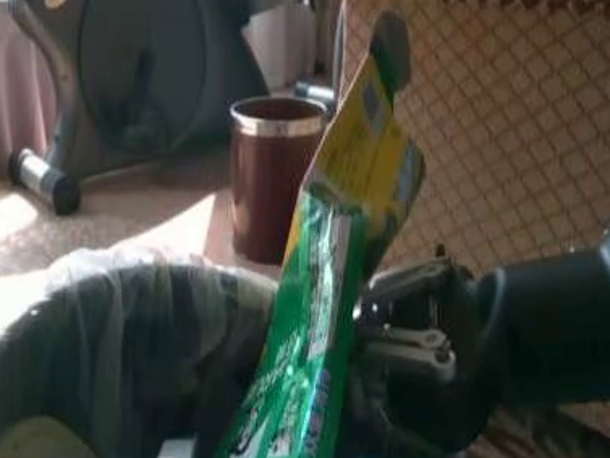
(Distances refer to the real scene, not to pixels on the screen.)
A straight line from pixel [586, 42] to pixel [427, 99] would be 0.2 meters long.
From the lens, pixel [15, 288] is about 1.1 meters away.
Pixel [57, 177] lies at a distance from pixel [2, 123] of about 0.4 meters.
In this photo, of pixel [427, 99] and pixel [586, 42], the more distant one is pixel [427, 99].
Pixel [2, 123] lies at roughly 1.7 meters from the camera.
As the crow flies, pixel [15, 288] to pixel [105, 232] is 0.3 meters.
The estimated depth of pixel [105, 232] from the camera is 1.3 meters.
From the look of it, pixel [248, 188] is 1.2 meters from the camera.
